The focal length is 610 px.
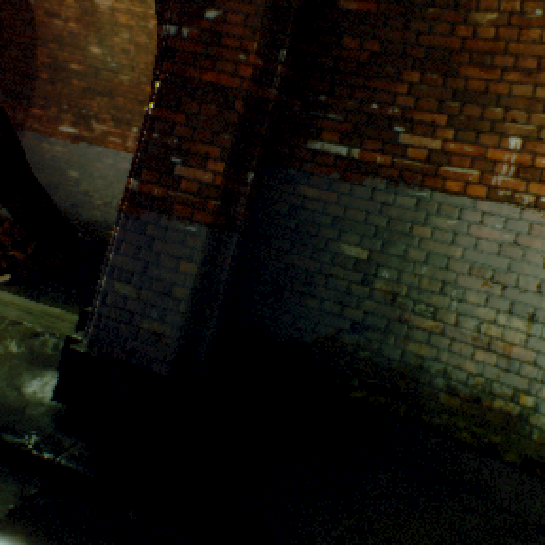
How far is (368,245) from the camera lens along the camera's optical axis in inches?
184

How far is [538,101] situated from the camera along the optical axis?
4.10 m

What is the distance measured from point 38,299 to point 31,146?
3.72 m

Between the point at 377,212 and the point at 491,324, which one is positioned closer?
the point at 491,324

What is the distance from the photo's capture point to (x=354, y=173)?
4.68m

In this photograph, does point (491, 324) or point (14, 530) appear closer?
point (14, 530)

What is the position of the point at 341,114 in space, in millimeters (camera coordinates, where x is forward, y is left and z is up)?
(4680, -541, 1276)

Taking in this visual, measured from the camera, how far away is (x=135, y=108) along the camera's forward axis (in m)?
10.2

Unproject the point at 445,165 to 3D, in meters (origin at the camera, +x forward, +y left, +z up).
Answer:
(4.43, -1.27, 0.82)

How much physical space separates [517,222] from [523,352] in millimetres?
874

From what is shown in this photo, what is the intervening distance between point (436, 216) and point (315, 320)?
3.99 ft

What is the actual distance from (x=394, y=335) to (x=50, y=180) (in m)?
7.99

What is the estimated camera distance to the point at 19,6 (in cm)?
972

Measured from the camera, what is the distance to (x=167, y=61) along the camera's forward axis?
4.25 meters

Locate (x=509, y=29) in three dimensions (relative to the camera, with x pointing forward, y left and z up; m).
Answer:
(4.07, -1.64, 1.71)

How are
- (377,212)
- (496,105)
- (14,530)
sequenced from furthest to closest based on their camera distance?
(377,212) → (496,105) → (14,530)

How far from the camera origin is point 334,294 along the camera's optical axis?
4754 millimetres

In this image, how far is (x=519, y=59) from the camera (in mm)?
4100

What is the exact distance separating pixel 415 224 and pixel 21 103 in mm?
8665

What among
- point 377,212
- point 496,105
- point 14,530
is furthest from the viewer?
point 377,212

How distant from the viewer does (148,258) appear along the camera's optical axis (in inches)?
172

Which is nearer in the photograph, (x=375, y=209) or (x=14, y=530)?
(x=14, y=530)

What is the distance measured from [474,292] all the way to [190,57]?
263 cm
